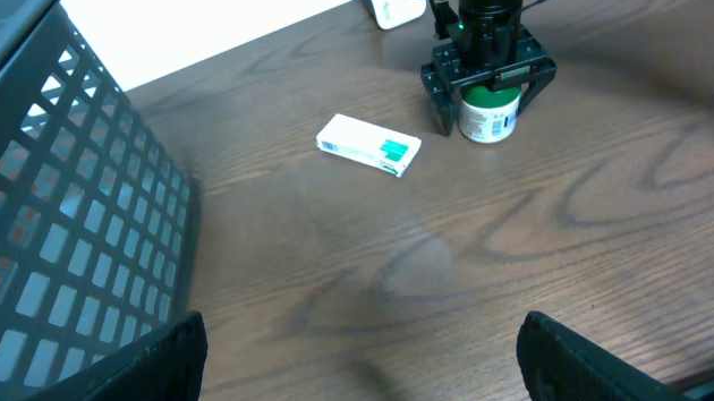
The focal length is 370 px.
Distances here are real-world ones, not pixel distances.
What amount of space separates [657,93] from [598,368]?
0.524 meters

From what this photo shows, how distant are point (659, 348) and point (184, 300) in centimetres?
46.0

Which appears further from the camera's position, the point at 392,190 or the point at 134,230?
the point at 392,190

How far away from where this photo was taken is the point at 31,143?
0.808 feet

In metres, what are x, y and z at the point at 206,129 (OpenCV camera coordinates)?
(-0.234, -0.111, 0.576)

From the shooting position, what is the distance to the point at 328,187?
0.463 metres

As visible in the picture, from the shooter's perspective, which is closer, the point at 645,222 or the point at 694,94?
the point at 645,222

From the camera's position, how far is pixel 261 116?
566mm

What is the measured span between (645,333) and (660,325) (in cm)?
1.5

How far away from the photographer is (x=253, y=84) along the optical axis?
616 millimetres

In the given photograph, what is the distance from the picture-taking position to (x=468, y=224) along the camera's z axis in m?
0.397

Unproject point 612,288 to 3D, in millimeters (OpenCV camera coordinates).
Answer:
(236, 81, 333)

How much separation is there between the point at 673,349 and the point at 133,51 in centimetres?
84.7

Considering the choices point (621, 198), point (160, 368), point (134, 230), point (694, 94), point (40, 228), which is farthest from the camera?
point (694, 94)

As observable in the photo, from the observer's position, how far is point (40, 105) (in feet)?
0.844

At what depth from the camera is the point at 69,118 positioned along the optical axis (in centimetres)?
28.3

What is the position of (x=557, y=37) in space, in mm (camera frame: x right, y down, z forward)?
(292, -238, 530)

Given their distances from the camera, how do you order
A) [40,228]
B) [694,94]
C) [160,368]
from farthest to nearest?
[694,94] → [40,228] → [160,368]

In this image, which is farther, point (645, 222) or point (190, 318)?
point (645, 222)

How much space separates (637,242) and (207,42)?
72.3cm

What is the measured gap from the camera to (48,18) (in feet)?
0.867

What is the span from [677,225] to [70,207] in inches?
20.85

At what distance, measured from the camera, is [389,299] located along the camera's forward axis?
0.369 m
